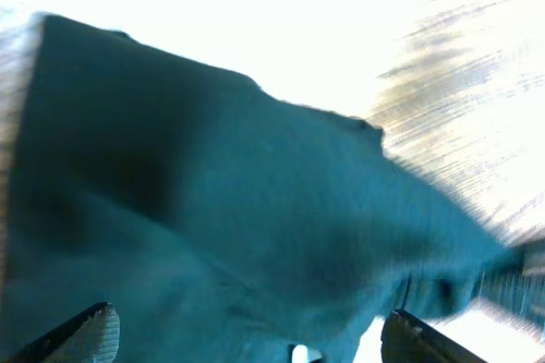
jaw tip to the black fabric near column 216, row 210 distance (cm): 9.0
